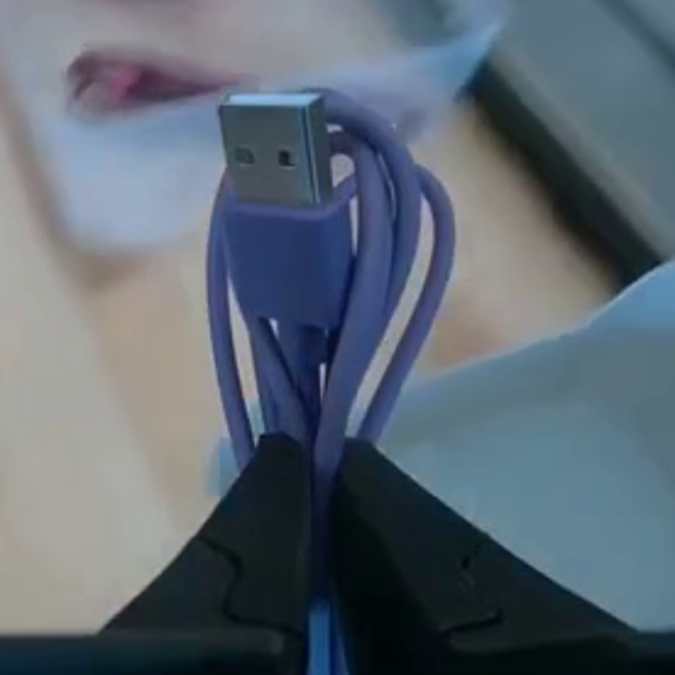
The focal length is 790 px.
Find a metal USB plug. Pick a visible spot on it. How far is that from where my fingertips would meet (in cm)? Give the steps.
Where the fingertips would meet: at (317, 468), depth ≈ 10.9 cm
Metal USB plug: at (270, 121), depth ≈ 9.4 cm
Ahead = object depth - fingertip depth = 9.4 - 10.9 = -1.5 cm
Right of the fingertips ≈ -0.7 cm
Down from the fingertips ≈ -4.4 cm
Distance = √(ahead² + right² + down²) = √((-1.5)² + (-0.7)² + (-4.4)²) = 4.7 cm
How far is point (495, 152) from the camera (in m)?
0.40
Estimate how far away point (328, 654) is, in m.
0.09
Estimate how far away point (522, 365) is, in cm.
27.8
